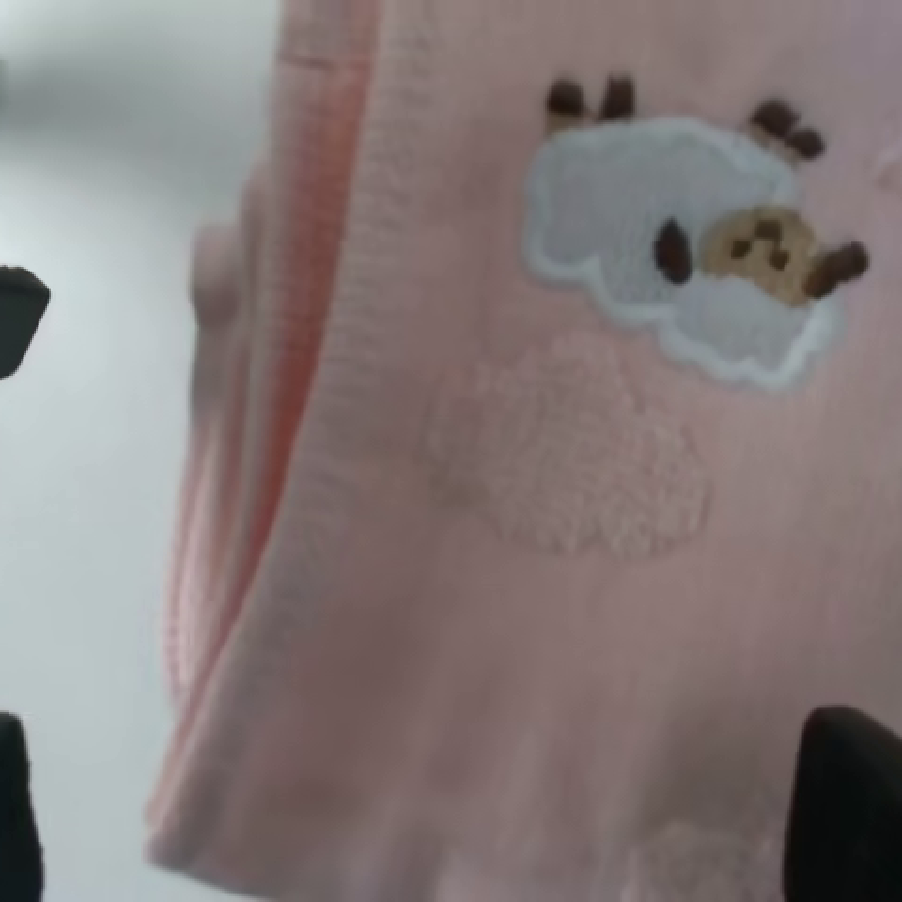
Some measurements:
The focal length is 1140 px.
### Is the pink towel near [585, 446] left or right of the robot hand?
right

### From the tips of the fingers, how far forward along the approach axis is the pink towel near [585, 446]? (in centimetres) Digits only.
3.5

